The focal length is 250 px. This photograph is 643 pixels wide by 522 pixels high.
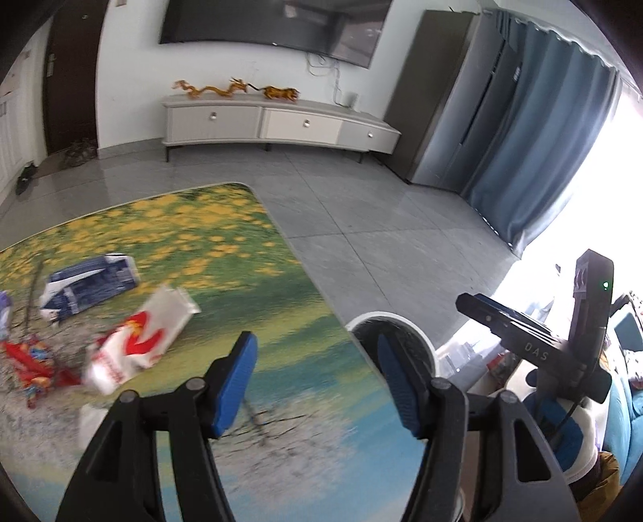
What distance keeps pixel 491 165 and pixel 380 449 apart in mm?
2574

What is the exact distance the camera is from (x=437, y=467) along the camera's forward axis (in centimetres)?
4.1

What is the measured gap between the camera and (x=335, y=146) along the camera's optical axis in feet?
5.664

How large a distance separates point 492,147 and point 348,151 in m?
1.473

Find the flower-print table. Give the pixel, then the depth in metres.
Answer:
(209, 257), 0.278 metres

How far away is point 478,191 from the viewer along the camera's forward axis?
2.014 meters

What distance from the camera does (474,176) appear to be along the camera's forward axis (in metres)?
2.017

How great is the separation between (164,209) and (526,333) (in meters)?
0.456

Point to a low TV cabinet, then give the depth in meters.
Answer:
(277, 125), 1.424 meters

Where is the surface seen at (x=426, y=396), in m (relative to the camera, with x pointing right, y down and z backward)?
(0.037, 0.042, -0.069)

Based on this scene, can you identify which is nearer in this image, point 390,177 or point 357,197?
point 357,197

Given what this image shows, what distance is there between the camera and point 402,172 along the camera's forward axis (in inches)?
75.98

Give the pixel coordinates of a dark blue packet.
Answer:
[89, 285]

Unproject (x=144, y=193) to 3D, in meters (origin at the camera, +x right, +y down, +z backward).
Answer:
(-0.914, -0.409, -1.020)

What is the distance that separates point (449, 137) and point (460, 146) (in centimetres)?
19.7

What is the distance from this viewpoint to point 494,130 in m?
1.640

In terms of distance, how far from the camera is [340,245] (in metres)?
1.110

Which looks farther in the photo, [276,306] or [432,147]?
[432,147]

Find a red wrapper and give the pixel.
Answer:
(28,361)

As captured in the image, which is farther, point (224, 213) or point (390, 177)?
point (390, 177)

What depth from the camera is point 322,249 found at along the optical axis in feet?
3.473
